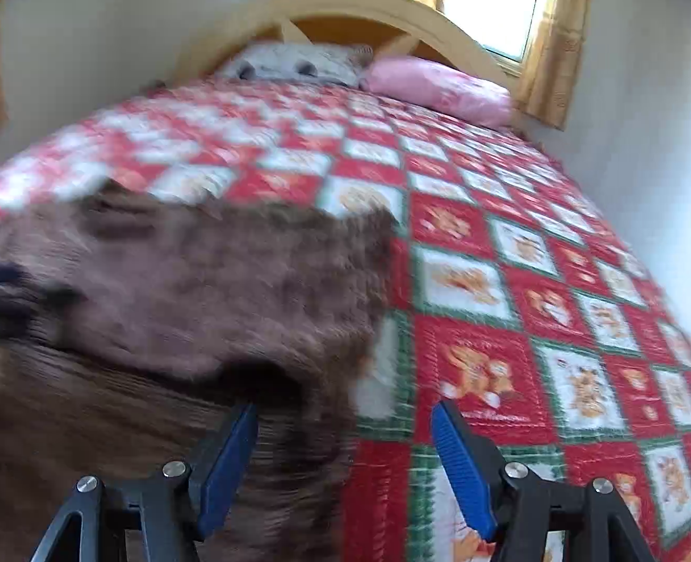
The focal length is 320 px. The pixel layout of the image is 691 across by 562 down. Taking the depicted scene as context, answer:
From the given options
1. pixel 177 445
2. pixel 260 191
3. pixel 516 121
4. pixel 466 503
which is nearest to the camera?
pixel 466 503

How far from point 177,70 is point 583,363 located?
2.01m

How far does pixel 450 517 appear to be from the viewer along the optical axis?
0.10 meters

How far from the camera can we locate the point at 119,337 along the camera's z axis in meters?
0.15

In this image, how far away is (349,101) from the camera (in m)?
0.82

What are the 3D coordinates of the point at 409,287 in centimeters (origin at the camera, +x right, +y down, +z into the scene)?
(4.6, 0.4, 23.0)

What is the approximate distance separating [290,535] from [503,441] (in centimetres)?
11.5

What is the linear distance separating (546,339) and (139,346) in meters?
0.28

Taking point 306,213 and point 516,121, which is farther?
point 516,121

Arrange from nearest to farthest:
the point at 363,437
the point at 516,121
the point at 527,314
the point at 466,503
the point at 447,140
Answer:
the point at 466,503 → the point at 363,437 → the point at 527,314 → the point at 447,140 → the point at 516,121

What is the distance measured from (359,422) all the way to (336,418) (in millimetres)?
18

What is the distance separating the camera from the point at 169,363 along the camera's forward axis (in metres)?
0.14

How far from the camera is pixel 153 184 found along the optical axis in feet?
1.00

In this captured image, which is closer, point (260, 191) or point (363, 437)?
point (363, 437)

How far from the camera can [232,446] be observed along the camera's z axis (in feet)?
0.26

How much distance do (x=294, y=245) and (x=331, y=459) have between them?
0.484 ft

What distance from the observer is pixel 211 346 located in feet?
0.50

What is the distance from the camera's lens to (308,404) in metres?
0.13

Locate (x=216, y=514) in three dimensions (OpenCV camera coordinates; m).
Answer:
(-0.032, 0.056, 0.058)

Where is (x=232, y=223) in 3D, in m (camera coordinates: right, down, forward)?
(-0.087, -0.046, 0.236)

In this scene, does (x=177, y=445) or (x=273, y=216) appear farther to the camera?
(x=273, y=216)

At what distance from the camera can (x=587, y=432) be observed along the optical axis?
144mm

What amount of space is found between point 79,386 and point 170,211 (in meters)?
0.17
